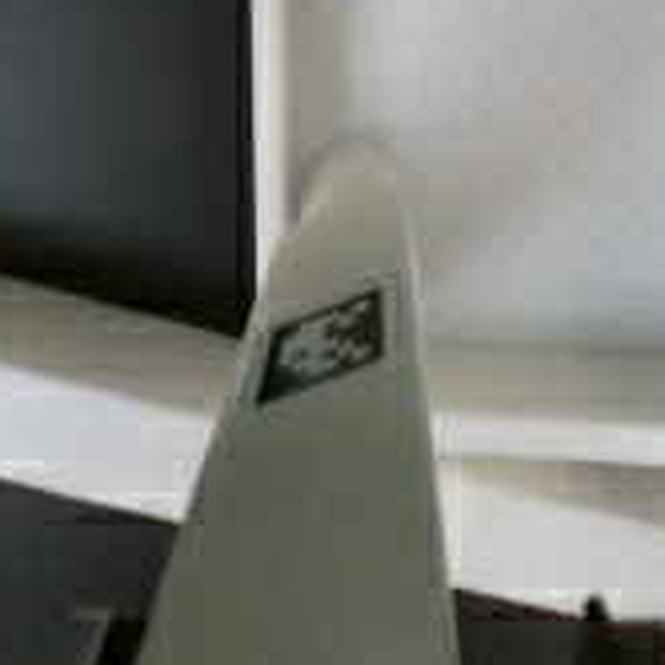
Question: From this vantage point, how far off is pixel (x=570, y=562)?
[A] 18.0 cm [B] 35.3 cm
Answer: A

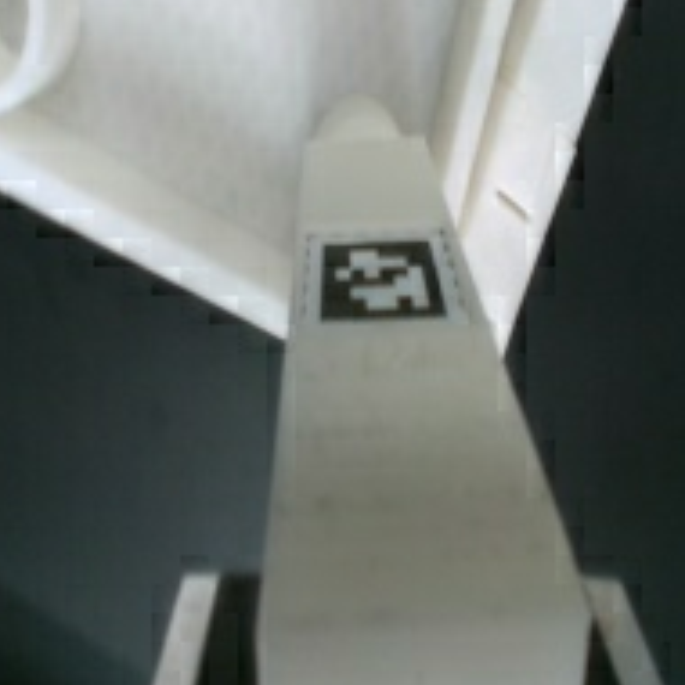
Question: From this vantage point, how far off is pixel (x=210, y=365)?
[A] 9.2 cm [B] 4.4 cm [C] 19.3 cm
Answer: C

